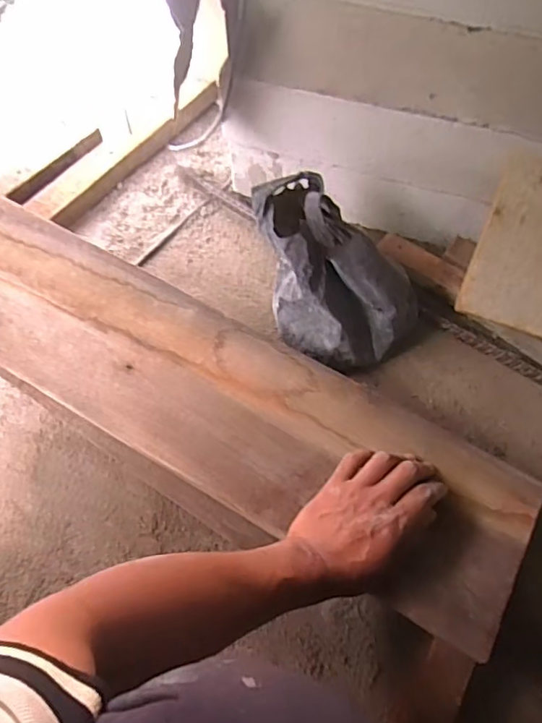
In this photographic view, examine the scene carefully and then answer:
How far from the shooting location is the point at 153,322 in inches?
24.31

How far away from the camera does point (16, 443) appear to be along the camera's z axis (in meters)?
0.649

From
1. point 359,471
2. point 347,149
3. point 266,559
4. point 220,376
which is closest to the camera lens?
point 266,559

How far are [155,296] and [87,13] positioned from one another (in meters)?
0.888

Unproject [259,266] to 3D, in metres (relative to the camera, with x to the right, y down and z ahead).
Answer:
(-0.017, -0.137, 0.763)

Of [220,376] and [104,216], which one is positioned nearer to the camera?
[220,376]

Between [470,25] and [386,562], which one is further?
[470,25]

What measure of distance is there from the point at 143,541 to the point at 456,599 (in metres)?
0.332

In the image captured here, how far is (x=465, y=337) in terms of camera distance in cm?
68.3

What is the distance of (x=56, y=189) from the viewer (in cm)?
78.7

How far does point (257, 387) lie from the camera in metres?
0.580

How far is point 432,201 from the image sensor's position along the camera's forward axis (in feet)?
2.311

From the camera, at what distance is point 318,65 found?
23.21 inches

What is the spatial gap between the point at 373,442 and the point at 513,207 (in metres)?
0.311

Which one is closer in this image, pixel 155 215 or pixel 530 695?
pixel 530 695

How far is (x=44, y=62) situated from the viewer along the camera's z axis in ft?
3.548

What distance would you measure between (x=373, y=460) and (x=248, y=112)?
1.505 feet

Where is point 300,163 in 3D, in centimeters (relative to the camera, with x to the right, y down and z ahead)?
(4.1, -27.0, 72.0)

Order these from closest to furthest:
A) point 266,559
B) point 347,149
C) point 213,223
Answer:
point 266,559, point 347,149, point 213,223

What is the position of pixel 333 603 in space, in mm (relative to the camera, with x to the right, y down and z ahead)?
(66, 256, 561)

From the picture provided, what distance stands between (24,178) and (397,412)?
62.9cm

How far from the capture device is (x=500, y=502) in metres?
0.526

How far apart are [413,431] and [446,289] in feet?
0.727
